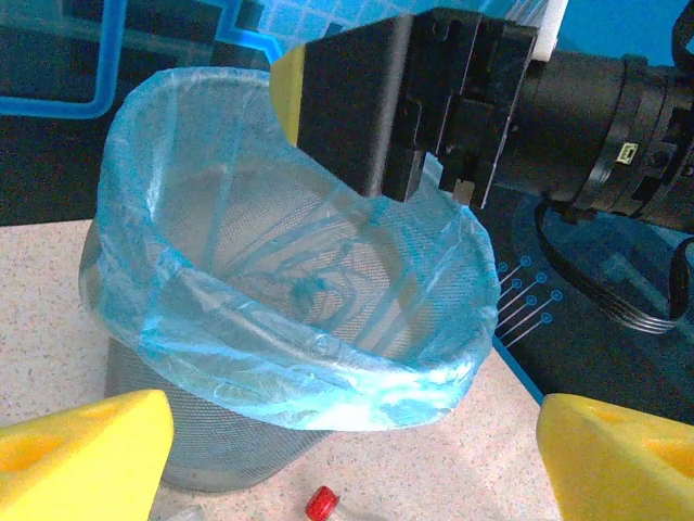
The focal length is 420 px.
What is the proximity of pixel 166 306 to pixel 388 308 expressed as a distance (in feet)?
0.810

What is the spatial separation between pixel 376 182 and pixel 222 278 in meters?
0.341

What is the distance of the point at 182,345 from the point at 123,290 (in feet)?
0.116

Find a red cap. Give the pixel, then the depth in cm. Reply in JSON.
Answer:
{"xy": [322, 503], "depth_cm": 38.1}

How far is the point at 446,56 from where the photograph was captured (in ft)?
0.445

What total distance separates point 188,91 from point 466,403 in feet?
1.770

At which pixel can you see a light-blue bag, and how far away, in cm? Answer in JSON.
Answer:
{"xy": [325, 369], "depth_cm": 18.0}

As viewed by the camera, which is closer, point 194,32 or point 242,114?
point 242,114

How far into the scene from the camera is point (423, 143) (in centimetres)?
14.7

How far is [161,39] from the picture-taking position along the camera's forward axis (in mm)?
397

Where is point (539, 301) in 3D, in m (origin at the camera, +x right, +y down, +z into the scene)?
(0.323, 0.069, 0.704)

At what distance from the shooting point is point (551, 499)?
568mm

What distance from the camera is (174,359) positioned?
17.3 cm

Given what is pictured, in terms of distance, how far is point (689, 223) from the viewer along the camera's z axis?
15.3 centimetres

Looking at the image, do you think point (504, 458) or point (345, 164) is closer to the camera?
point (345, 164)

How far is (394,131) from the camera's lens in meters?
0.147

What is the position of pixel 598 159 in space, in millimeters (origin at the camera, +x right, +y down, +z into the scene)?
(88, -36, 147)

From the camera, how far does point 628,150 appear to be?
0.144 meters

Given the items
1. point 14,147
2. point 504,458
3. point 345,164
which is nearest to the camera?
point 345,164
